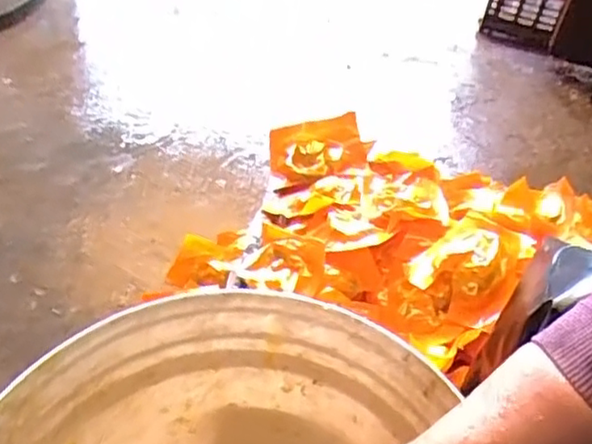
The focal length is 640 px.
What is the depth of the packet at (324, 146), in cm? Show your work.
Endpoints: (270, 165), (365, 143)
Actual span ≈ 10.4 cm
Span in pixels = √((365 − 270)² + (165 − 143)²) = 98 px
Distance from the camera = focal length × actual span ÷ span in pixels = 640 × 10.4 ÷ 98 = 67.9 cm
